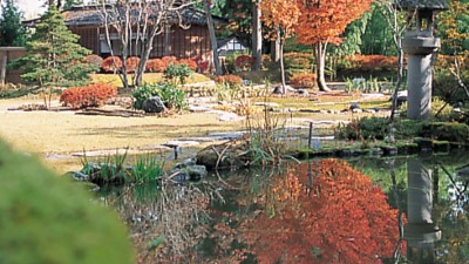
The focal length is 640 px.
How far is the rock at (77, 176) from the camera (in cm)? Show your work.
Endpoints: (67, 174), (88, 177)
Physical size ~ 19.2 cm
Size in the image = sqrt((88 - 67)**2 + (177 - 174)**2) = 21 px
Distance from the camera = focal length * physical size / size in the image = 640 * 19.2 / 21 = 585.1 cm
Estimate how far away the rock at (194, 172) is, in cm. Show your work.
Endpoints: (182, 172), (208, 172)
Physical size ~ 25.7 cm
Size in the image = 208 - 182 = 26 px
Distance from the camera = focal length * physical size / size in the image = 640 * 25.7 / 26 = 632.6 cm
